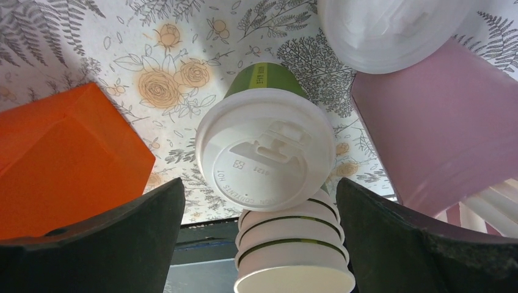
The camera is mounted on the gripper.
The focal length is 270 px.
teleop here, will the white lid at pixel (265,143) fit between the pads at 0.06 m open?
Nope
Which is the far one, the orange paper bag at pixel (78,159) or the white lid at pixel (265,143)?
The orange paper bag, by depth.
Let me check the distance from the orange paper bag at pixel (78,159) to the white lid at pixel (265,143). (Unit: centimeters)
Estimated: 16.5 cm.
